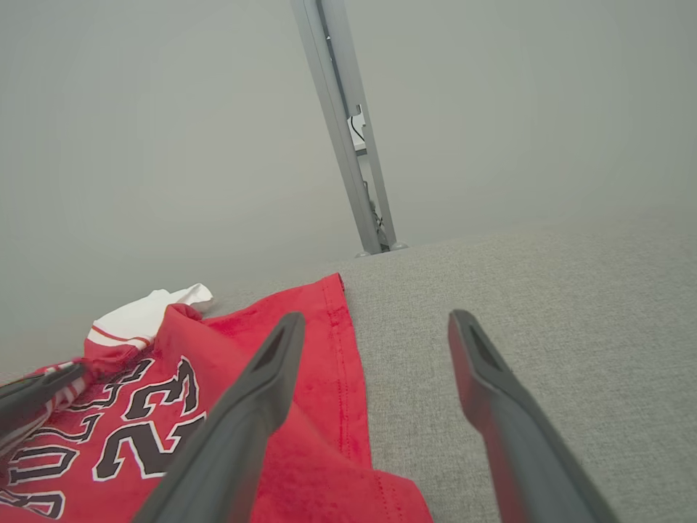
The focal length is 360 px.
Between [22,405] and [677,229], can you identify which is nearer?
[22,405]

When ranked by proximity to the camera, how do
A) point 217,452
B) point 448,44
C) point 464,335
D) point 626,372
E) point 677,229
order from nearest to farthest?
point 217,452 < point 464,335 < point 626,372 < point 677,229 < point 448,44

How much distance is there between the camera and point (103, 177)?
702 mm

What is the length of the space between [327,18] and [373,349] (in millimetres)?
547

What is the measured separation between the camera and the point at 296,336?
0.10 metres

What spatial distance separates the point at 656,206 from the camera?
0.35 m

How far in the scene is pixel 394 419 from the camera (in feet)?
0.64

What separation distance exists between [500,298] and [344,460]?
0.17 metres

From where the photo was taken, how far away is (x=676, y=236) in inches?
11.35

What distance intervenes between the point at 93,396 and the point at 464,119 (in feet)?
2.04

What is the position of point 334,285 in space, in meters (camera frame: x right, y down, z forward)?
(-0.013, 0.022, 0.317)

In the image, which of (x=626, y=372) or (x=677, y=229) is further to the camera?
(x=677, y=229)

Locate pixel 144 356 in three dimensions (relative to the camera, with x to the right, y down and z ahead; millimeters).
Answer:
(-178, 83, 316)

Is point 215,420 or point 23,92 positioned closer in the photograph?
point 215,420

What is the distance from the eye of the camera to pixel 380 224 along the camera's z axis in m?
0.72

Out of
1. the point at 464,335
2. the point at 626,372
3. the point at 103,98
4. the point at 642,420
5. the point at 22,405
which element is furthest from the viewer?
the point at 103,98

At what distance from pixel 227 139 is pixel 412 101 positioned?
1.069ft

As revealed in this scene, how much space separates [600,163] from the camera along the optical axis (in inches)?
23.92

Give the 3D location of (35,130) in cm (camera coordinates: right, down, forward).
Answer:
(-55.9, -23.3, 67.1)

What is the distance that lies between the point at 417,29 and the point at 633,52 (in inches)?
13.18

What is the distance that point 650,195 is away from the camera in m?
0.61

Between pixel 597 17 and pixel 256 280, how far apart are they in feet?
2.05

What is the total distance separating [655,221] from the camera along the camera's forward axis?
321mm
